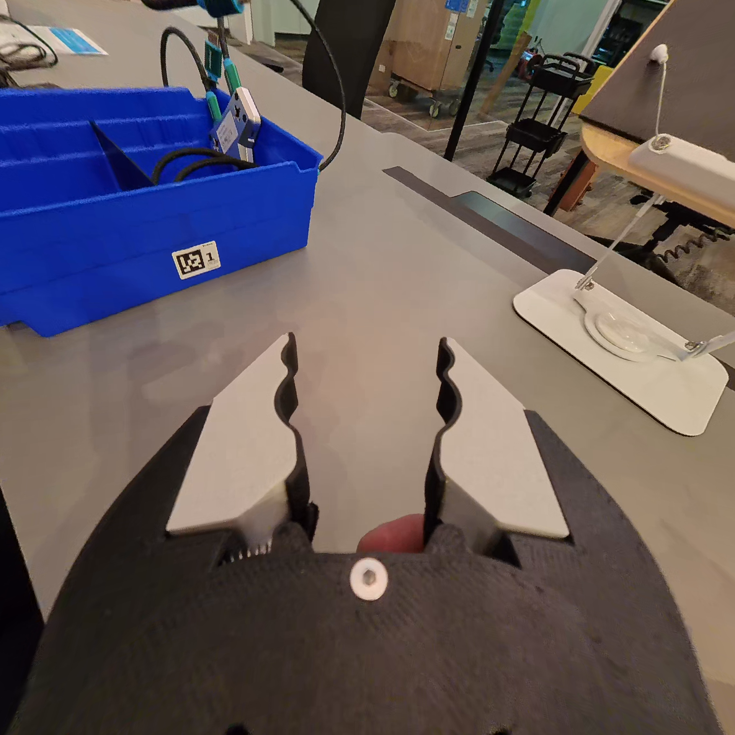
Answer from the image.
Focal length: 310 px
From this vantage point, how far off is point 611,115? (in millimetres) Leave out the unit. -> 270
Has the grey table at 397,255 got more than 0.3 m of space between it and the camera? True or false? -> True
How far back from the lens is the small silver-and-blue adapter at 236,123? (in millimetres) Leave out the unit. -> 344
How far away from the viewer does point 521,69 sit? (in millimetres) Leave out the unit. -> 4207
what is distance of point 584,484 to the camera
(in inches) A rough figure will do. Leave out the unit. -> 3
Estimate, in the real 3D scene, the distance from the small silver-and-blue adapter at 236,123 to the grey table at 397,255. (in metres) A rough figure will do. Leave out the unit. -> 0.23
